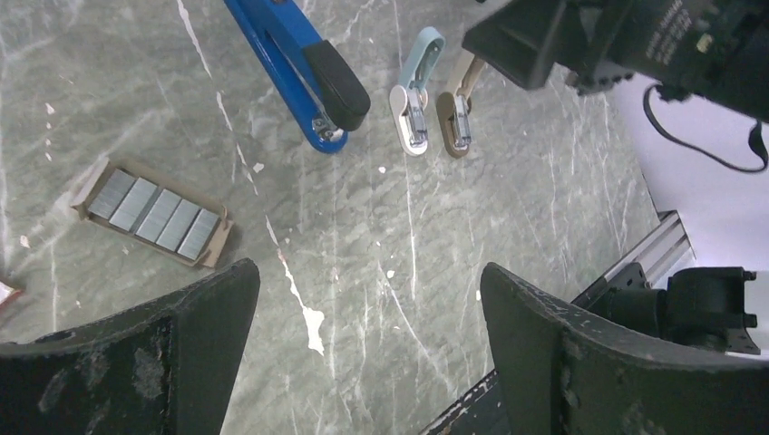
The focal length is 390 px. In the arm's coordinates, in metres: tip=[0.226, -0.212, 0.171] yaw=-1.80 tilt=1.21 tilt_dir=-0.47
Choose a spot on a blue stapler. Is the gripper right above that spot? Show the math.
Blue stapler: pixel (318, 86)
Spot straight below the gripper: (256, 291)
Offset right in the picture ≈ 0.018 m
Offset up in the picture ≈ 0.145 m
Picture right, in the arm's axes = (cos(yaw), sin(yaw)) = (cos(-1.80), sin(-1.80)) = (-0.227, -0.974)
Picture up, in the arm's axes = (-sin(yaw), cos(yaw)) = (0.974, -0.227)
Move = offset right × picture right + offset up × picture up = 0.018 × (-0.227, -0.974) + 0.145 × (0.974, -0.227) = (0.137, -0.050) m
Target = tip + move = (0.226, -0.212) + (0.137, -0.050) = (0.363, -0.262) m
Distance to move = √(0.137² + (-0.050)²) = 0.146 m
Lined up (within 0.02 m)? 0.146 ≥ 0.02, so no
